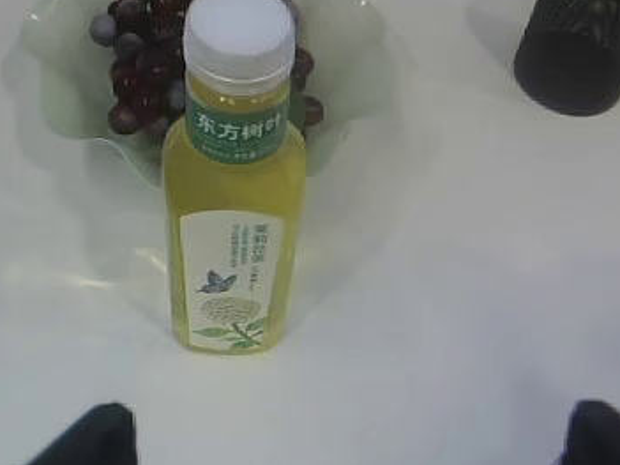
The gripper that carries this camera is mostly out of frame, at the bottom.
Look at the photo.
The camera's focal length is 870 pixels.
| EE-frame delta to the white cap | 0.04 meters to the left / 0.03 meters up / 0.22 meters forward |
